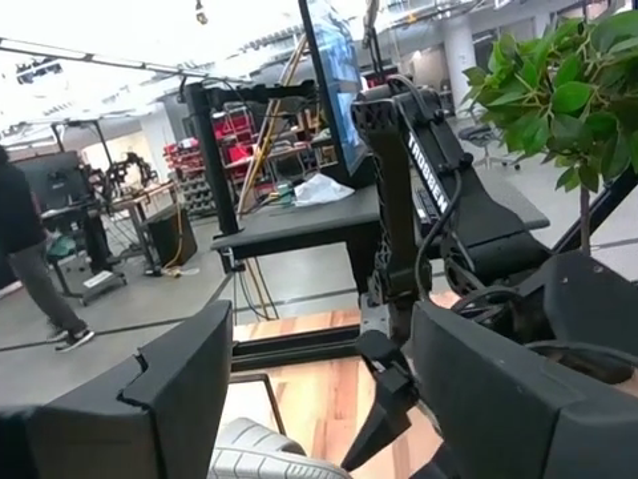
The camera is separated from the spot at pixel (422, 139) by 0.4 meters.
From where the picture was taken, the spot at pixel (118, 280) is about 4.3 meters away.
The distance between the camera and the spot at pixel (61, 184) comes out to 4.1 meters.
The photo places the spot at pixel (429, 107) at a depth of 0.5 meters.
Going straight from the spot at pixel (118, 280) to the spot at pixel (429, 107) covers 4.5 meters.
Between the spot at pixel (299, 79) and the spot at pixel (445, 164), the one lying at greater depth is the spot at pixel (299, 79).
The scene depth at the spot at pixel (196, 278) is 4.0 meters.
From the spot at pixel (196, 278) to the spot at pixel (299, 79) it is 3.1 meters.
